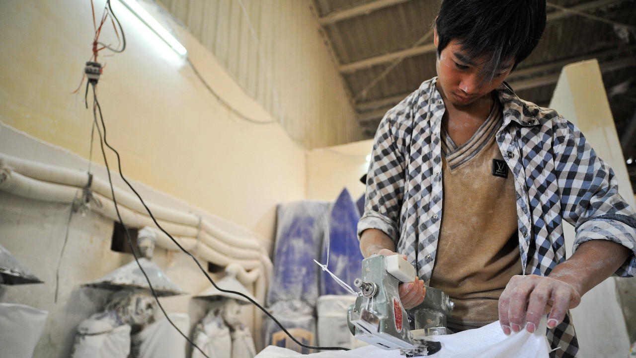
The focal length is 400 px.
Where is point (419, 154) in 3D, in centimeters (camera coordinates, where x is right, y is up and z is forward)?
(27, 6, 108)

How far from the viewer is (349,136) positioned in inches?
253

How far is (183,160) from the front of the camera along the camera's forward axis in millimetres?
2412

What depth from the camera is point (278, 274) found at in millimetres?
2988

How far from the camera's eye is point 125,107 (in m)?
2.04

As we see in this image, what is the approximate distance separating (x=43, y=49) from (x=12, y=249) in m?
0.84

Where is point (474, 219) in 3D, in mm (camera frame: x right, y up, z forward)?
(384, -98, 984)

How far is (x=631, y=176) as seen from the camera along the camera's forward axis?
7.57 m

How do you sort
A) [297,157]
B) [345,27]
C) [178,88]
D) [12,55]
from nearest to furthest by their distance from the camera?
[12,55]
[178,88]
[297,157]
[345,27]

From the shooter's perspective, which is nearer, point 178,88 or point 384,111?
point 178,88

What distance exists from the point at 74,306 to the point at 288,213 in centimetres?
190

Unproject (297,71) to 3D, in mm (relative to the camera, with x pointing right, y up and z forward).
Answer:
(-235, 1218, 4551)

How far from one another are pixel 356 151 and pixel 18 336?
3464 millimetres

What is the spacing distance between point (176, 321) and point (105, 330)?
0.40m

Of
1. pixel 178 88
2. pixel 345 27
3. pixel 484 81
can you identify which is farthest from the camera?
pixel 345 27

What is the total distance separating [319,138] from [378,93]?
2005 millimetres

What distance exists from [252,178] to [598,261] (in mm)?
2656

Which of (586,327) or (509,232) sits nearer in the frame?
(509,232)

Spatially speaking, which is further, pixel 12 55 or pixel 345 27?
pixel 345 27

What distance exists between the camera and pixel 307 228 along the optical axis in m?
3.19

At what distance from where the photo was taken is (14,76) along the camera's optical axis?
5.07 ft

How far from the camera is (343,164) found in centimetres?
434

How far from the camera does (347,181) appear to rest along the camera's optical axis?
4266 mm
